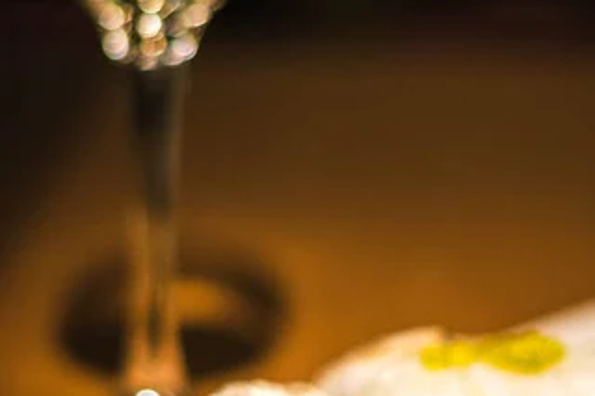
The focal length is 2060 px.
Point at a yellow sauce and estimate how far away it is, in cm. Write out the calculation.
Location: (497, 354)
Edges: (421, 356), (564, 352)
Span in the image = sqrt((564 - 421)**2 + (356 - 352)**2) = 143 px
Real span ~ 3.2 cm
Depth = focal length * real span / span in the image = 2060 * 3.2 / 143 = 46.1 cm
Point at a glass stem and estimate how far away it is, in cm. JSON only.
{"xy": [157, 237], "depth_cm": 50.5}
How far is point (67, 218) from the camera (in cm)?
62.1
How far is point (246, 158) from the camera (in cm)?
67.0
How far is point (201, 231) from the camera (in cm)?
62.0
